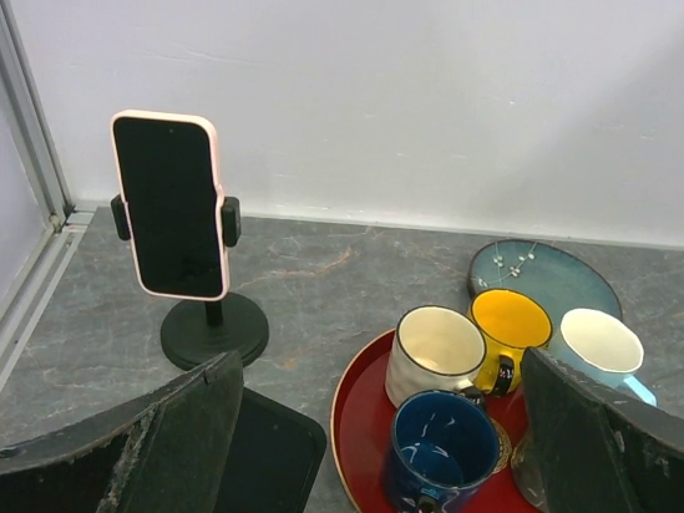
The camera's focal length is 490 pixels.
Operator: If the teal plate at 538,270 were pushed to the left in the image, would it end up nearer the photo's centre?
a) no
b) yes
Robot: b) yes
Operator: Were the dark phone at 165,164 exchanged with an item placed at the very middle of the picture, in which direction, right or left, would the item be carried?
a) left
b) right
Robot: a) left
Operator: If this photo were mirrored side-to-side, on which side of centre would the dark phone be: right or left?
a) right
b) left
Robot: a) right
